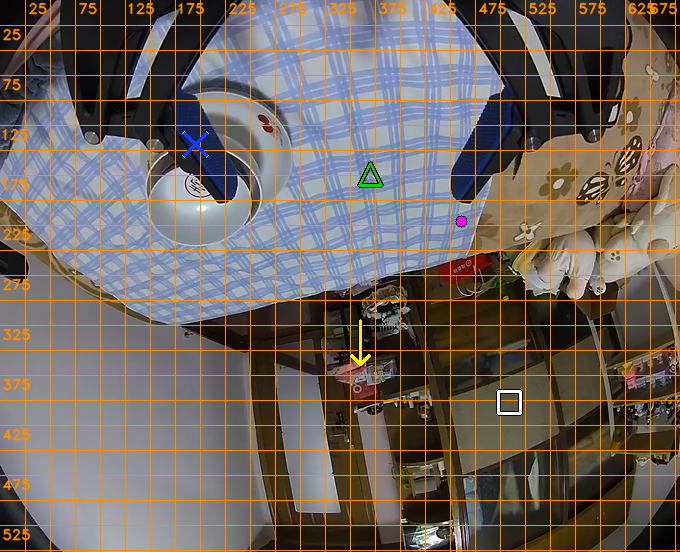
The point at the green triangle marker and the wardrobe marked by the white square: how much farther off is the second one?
about 29.6 inches
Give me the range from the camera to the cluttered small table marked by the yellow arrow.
about 50.3 inches
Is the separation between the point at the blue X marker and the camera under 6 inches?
yes
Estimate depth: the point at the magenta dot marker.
about 18.7 inches
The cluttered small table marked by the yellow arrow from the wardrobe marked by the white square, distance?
about 34.6 inches
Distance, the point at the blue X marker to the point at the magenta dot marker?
about 19.6 inches
